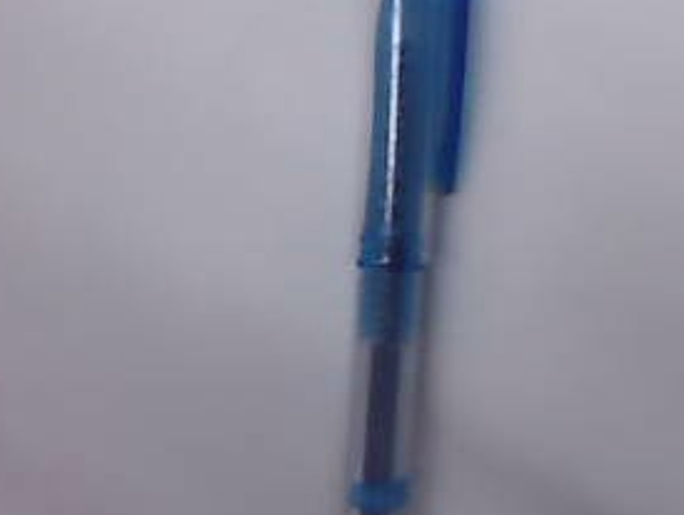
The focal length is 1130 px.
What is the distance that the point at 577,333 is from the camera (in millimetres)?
192

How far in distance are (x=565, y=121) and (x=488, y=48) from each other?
18 millimetres

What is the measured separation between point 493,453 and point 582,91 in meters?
0.064

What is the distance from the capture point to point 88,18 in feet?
0.697

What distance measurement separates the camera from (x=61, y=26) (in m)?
0.214

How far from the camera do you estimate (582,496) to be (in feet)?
0.635

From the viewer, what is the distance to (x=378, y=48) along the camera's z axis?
190mm

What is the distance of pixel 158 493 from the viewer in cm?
21.4

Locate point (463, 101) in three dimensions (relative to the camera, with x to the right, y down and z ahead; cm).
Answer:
(2.0, -2.7, 19.1)

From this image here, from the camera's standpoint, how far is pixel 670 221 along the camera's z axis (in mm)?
186

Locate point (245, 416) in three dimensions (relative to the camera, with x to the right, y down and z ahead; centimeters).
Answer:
(-1.7, 2.8, 20.9)

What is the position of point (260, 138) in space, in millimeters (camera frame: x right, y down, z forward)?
(-14, -21, 205)

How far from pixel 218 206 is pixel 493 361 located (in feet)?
0.185

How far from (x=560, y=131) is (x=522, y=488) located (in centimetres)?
6.2

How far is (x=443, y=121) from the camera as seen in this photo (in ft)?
0.621

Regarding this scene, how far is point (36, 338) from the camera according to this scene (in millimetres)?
219

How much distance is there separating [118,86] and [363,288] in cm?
5.9
